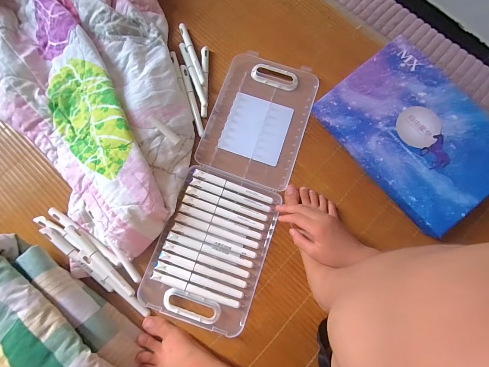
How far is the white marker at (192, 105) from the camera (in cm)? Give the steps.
Edges: (182, 64), (202, 136)
True size across the view: about 12.6 cm
Size in pixels = sqrt((202 - 182)^2 + (136 - 64)^2) = 75 px
Focal length: about 250 px
Distance = focal length * true size / size in pixels = 250 * 12.6 / 75 = 42.0 cm
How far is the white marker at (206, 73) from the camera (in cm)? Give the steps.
Edges: (206, 45), (206, 99)
True size across the view: about 9.2 cm
Size in pixels = 99 - 45 = 54 px
Distance = focal length * true size / size in pixels = 250 * 9.2 / 54 = 42.6 cm
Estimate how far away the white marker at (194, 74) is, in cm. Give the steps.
Edges: (180, 43), (206, 99)
True size across the view: about 10.6 cm
Size in pixels = sqrt((206 - 180)^2 + (99 - 43)^2) = 62 px
Distance = focal length * true size / size in pixels = 250 * 10.6 / 62 = 42.7 cm
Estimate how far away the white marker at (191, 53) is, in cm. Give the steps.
Edges: (180, 23), (204, 84)
True size across the view: about 11.4 cm
Size in pixels = sqrt((204 - 180)^2 + (84 - 23)^2) = 66 px
Distance = focal length * true size / size in pixels = 250 * 11.4 / 66 = 43.2 cm
